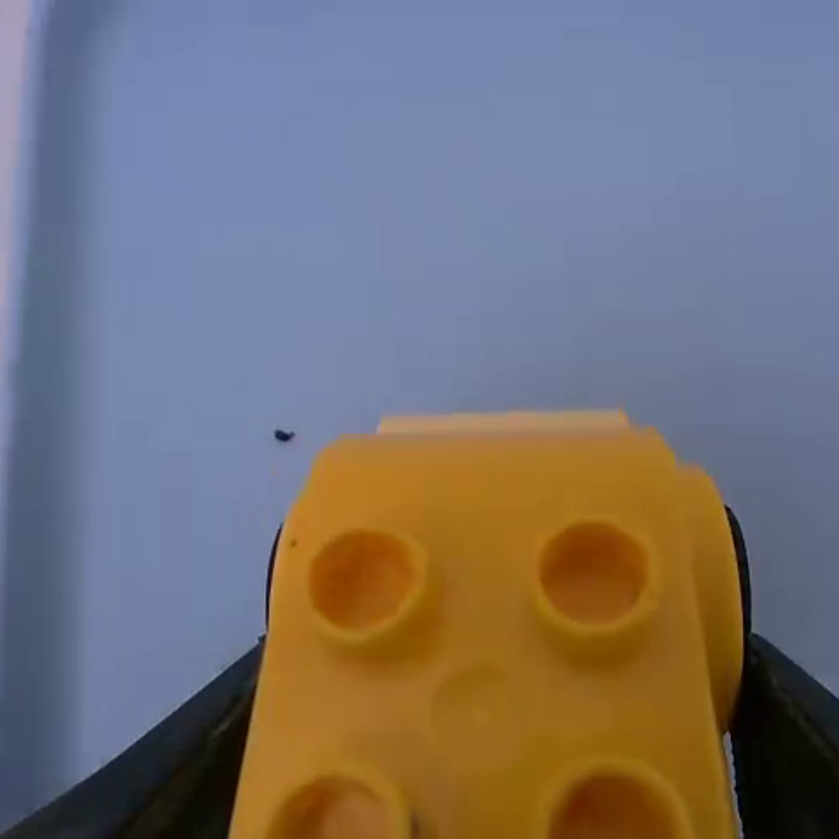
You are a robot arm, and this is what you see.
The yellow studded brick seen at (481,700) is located 3.4 centimetres from the end effector's fingertips.
